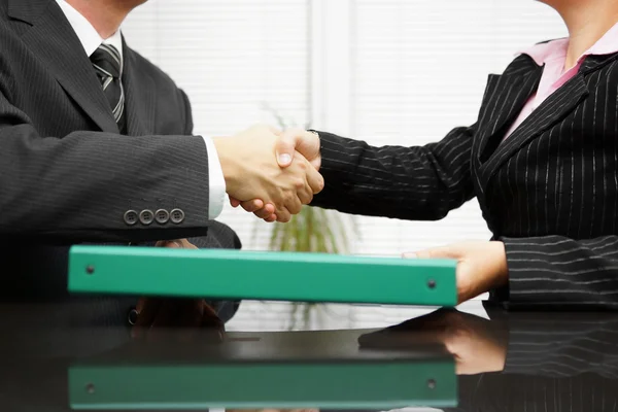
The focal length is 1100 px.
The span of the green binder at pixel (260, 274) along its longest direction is 30.7 cm.
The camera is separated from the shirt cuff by 118.4 cm.
